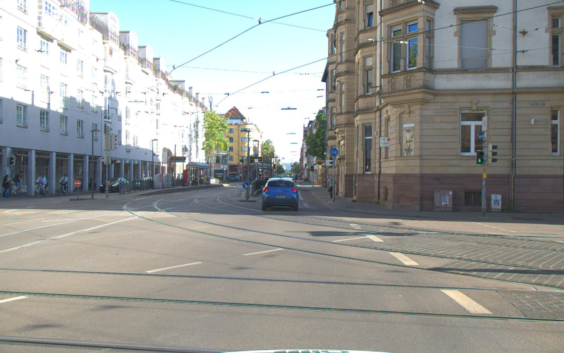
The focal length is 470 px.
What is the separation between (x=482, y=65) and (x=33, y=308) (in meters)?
21.6

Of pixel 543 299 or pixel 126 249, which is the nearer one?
pixel 543 299

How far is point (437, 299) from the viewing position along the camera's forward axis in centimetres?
685

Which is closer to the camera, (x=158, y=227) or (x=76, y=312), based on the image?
(x=76, y=312)

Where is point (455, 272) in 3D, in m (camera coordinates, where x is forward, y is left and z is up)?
(8.54, -3.05, -1.70)

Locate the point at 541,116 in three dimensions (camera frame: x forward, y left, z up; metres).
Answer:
(21.87, -11.76, 2.49)

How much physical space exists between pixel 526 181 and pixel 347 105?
17731 millimetres

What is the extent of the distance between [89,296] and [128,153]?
5523 cm

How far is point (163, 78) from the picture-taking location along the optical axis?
239 feet

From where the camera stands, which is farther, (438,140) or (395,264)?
(438,140)

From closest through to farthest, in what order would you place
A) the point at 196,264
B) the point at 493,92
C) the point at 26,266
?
the point at 196,264, the point at 26,266, the point at 493,92

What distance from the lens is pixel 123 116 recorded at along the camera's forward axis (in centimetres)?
5747

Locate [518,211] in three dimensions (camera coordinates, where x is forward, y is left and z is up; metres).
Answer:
(21.94, -10.75, -1.67)

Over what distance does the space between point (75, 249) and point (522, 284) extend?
9353 mm

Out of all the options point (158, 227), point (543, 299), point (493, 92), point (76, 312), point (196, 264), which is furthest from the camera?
point (493, 92)

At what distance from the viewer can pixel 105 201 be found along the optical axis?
2722cm

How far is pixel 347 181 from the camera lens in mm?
37533

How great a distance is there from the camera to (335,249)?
1099 cm

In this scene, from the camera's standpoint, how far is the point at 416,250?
10809 mm

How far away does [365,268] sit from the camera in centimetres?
902

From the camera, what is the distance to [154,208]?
22531 mm

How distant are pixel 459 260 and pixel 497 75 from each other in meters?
15.3

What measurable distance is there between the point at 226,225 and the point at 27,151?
1341 inches
